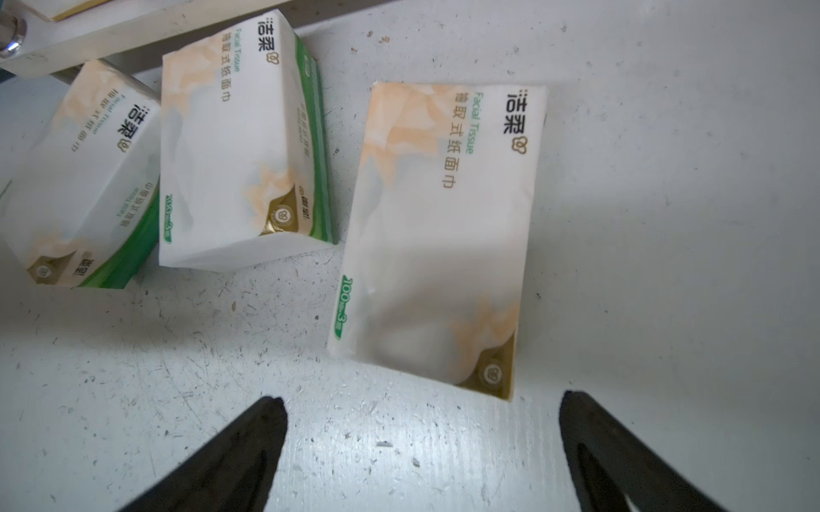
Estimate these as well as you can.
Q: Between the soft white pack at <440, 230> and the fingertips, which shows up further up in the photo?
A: the soft white pack at <440, 230>
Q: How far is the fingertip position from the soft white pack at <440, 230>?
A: 75 mm
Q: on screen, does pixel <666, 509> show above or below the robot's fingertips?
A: below
